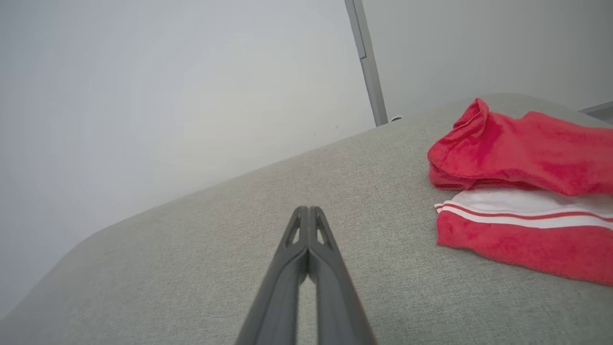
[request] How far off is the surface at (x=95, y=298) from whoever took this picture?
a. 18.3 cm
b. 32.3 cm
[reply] b.
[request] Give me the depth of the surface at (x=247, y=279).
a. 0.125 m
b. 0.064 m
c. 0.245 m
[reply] c.
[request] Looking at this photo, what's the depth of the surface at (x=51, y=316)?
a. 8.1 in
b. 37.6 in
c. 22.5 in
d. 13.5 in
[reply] d.
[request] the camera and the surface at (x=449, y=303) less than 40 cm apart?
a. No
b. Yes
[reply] b.
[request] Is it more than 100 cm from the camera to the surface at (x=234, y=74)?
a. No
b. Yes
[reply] a.
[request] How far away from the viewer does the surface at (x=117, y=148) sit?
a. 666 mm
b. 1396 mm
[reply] a.
